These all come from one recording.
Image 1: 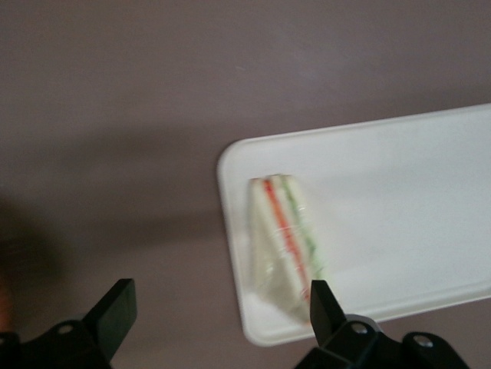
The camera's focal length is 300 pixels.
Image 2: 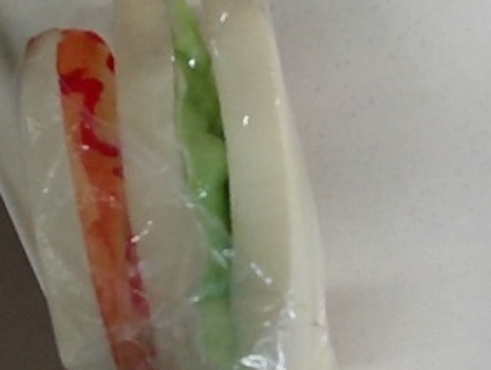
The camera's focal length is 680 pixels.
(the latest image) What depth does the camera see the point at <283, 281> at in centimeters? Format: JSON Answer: {"answer_cm": 12.0}
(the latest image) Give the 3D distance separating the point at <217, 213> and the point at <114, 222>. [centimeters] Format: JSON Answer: {"answer_cm": 1.8}
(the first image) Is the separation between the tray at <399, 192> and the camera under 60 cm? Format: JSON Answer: {"answer": true}
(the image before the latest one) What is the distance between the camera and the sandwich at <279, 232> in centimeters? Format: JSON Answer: {"answer_cm": 29.9}
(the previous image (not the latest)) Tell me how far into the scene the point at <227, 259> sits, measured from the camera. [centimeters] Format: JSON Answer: {"answer_cm": 35.2}
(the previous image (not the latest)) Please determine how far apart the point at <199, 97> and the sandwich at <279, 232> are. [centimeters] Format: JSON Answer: {"answer_cm": 15.8}
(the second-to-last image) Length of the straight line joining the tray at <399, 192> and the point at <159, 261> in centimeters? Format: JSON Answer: {"answer_cm": 29.5}
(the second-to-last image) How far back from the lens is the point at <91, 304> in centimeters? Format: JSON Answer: {"answer_cm": 34.3}
